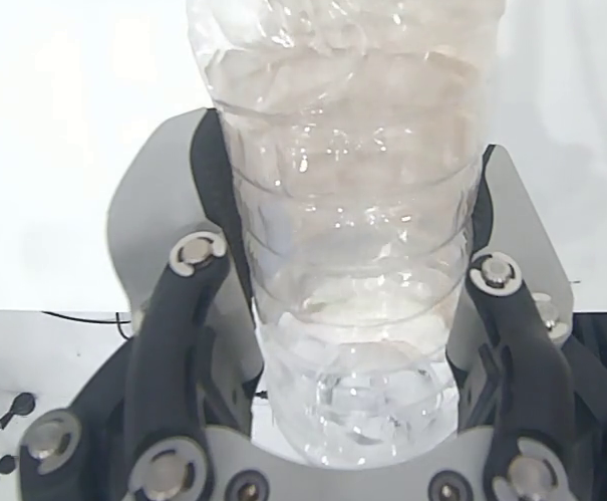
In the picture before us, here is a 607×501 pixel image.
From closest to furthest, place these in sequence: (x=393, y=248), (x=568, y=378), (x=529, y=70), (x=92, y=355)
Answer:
(x=568, y=378) < (x=393, y=248) < (x=529, y=70) < (x=92, y=355)

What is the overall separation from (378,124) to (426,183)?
1.8 centimetres

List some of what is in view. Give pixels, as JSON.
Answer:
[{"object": "clear water bottle", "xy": [341, 51]}]

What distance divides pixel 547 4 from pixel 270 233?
0.336 ft

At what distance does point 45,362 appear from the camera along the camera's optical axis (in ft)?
4.761

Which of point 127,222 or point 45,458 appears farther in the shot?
point 127,222

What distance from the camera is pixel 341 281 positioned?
0.111 m

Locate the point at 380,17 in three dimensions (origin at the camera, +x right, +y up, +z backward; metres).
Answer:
(0.014, 0.043, -0.082)

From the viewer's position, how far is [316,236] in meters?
0.105

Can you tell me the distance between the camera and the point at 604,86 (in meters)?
0.134

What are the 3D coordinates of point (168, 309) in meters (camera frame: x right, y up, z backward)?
(-0.024, -0.010, -0.091)

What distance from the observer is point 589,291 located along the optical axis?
0.191 m

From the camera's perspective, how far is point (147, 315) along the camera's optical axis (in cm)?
9.2

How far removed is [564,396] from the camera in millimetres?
74

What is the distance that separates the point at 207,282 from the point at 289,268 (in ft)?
0.076

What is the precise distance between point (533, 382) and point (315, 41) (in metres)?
0.069

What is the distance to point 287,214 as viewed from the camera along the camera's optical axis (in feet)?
0.341
